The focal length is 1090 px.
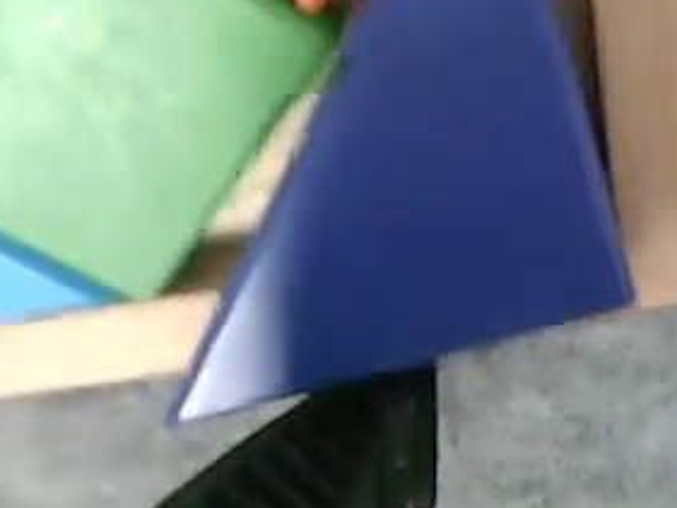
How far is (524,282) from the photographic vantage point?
106 millimetres

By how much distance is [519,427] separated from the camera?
14.1cm

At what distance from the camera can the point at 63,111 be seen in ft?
0.334

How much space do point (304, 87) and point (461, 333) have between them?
30 millimetres

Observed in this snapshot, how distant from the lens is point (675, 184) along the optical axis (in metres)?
0.106

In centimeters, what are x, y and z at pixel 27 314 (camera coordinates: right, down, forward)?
(-3.1, 0.6, 11.7)

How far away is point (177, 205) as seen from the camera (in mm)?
107

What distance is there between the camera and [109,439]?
0.148m

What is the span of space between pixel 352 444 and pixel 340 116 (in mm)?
34

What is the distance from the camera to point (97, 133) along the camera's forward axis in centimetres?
10.3

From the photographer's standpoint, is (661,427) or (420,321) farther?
(661,427)

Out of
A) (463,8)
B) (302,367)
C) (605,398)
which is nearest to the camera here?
(463,8)

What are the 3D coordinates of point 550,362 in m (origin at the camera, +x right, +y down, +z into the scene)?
(0.026, 0.014, 0.134)

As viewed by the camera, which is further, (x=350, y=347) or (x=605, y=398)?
(x=605, y=398)

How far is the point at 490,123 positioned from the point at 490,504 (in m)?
0.070

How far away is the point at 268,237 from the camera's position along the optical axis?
0.107 meters

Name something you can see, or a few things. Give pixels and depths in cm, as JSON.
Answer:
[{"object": "green square", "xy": [51, 42], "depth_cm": 9.8}, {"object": "dark blue triangle", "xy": [425, 184], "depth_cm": 10.2}]
